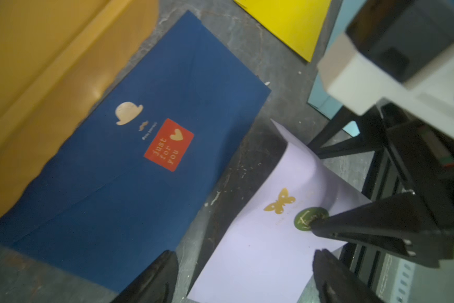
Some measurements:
Input: If we only count the gripper's forward direction, how far is the navy envelope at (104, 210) from the fingertips? Tell me briefly.
Output: 4.0 centimeters more.
Input: How far left/right must the TCP travel to sit in line with the navy envelope? Tell me briefly.
Output: Probably 10.7 centimeters to the left.
